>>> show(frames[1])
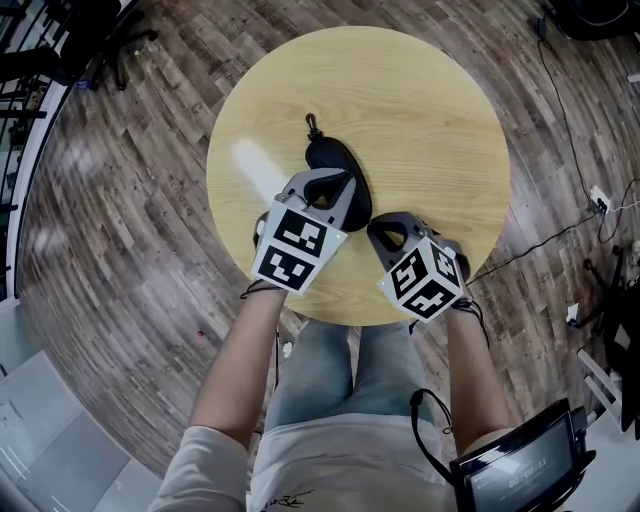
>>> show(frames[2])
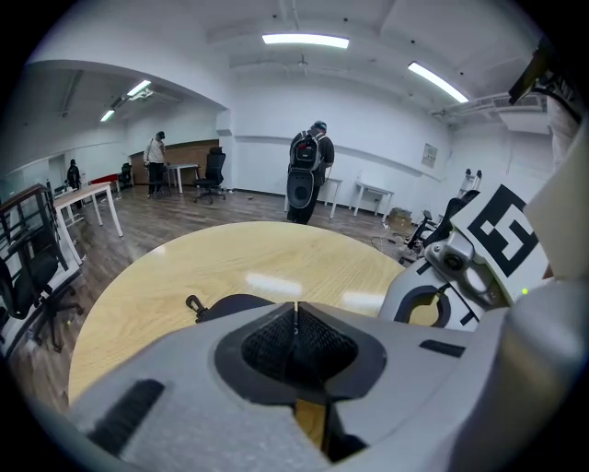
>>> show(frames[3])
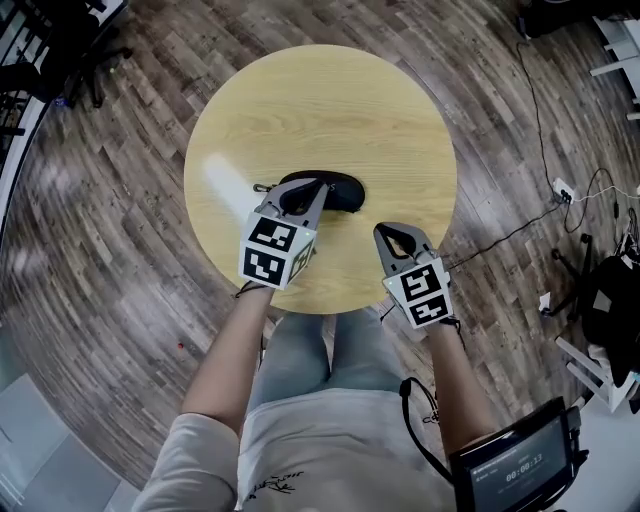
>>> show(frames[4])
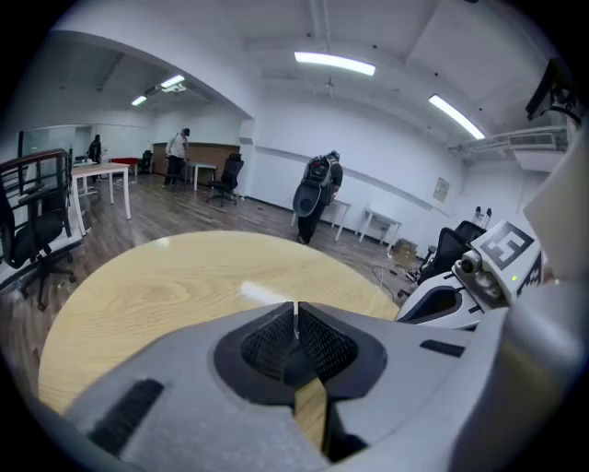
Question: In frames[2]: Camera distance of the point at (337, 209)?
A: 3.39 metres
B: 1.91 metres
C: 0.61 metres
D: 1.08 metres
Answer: A

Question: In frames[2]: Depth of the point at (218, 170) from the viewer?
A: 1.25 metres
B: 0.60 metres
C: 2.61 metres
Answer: C

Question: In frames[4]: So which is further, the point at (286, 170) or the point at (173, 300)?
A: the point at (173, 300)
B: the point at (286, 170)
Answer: B

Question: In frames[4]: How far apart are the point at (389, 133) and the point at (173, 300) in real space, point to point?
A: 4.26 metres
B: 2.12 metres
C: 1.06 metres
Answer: A

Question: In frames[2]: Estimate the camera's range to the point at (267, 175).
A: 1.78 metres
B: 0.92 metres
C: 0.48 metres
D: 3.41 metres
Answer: D

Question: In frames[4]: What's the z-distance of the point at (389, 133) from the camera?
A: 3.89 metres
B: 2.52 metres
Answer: B

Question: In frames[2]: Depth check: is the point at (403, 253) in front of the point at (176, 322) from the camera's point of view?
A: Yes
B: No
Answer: B

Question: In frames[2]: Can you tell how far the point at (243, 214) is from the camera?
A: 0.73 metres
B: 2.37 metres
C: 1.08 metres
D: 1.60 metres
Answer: B

